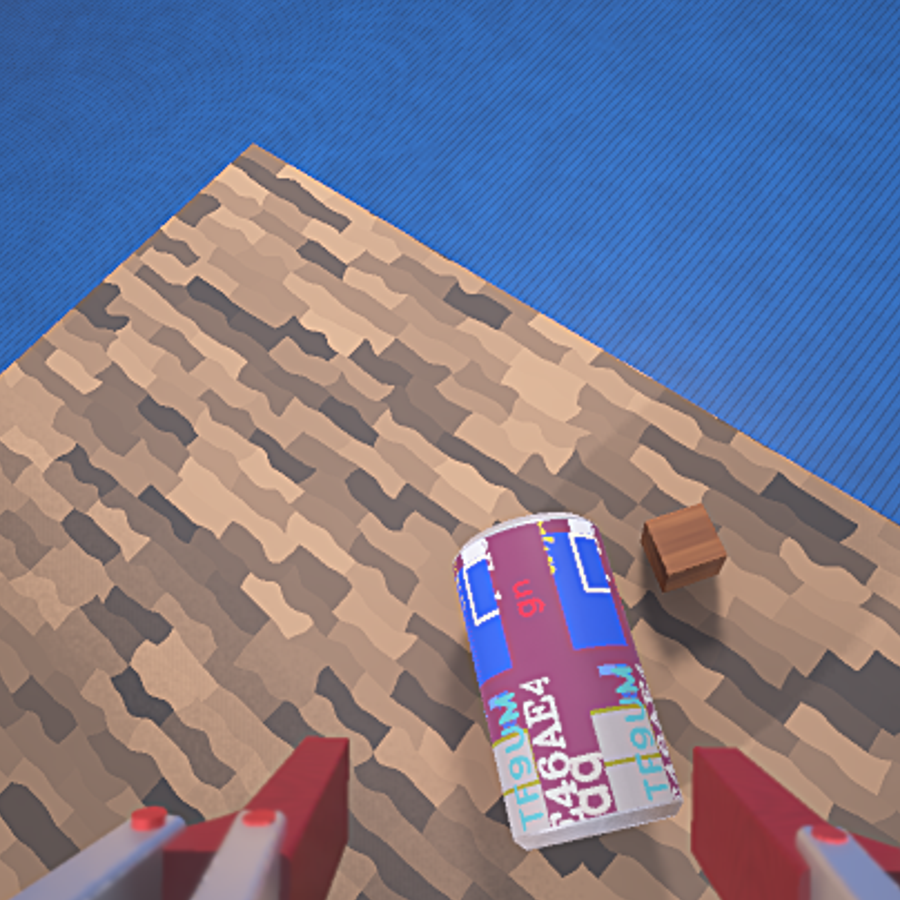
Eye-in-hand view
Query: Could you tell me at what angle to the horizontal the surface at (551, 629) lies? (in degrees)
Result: roughly 1 degree
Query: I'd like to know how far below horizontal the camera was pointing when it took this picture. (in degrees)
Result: roughly 62 degrees
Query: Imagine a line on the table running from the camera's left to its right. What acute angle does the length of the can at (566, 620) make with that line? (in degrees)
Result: roughly 78 degrees
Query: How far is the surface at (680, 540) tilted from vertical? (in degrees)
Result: roughly 90 degrees
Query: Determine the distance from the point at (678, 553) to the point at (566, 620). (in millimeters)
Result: roughly 74 millimetres
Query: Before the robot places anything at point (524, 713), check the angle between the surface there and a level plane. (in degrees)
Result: roughly 32 degrees
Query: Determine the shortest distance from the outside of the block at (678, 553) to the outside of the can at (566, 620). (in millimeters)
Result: roughly 22 millimetres
